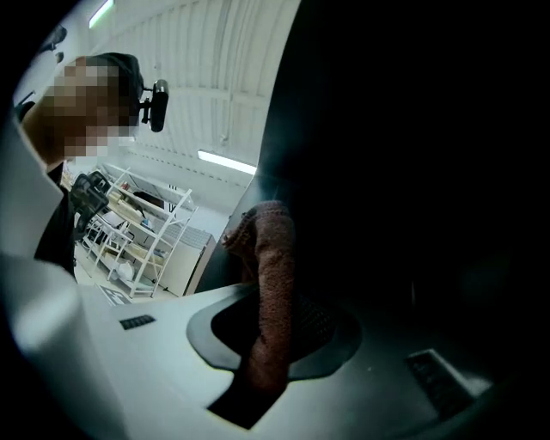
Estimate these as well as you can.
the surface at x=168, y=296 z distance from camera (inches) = 82
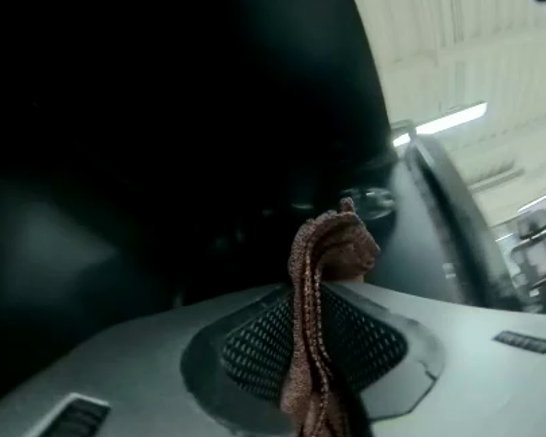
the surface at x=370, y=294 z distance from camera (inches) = 3
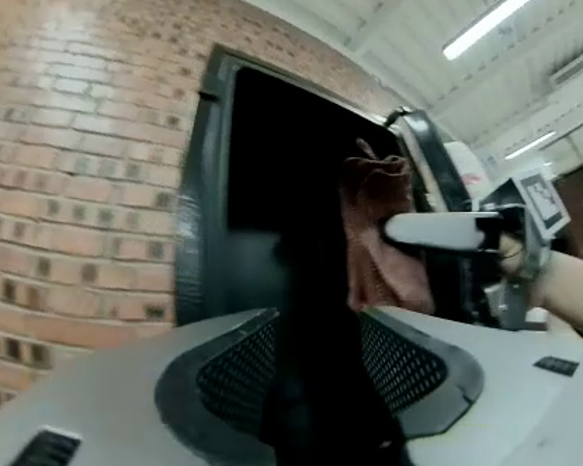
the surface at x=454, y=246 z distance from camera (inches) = 5
